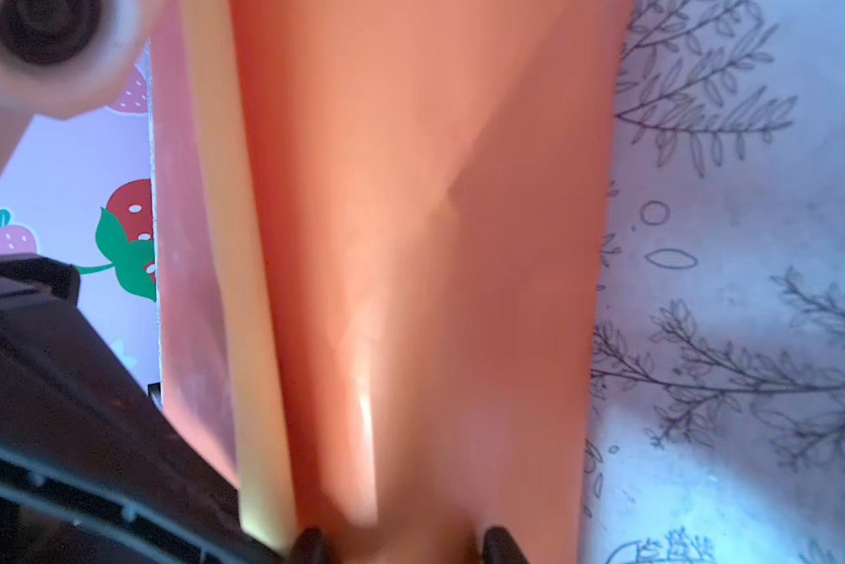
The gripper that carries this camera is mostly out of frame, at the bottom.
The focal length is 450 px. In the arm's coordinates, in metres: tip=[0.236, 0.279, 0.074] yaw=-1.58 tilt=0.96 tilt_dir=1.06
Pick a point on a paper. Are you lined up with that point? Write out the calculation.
Paper: pixel (817, 558)
Going straight down, the gripper lands at: (406, 559)
Error right in the image ~ 0.054 m
Error up in the image ~ 0.001 m
Image right, in the arm's axes = (cos(yaw), sin(yaw)) = (cos(-1.58), sin(-1.58)) = (-0.009, -1.000)
Image up, in the arm's axes = (-sin(yaw), cos(yaw)) = (1.000, -0.009)
Move = error right * image right + error up * image up = 0.054 * (-0.009, -1.000) + 0.001 * (1.000, -0.009) = (0.001, -0.054) m
New position = tip + move = (0.236, 0.279) + (0.001, -0.054) = (0.237, 0.225) m
Distance to move = sqrt(0.001**2 + (-0.054)**2) = 0.054 m
Lined up (within 0.02 m)? 0.054 >= 0.02, so no
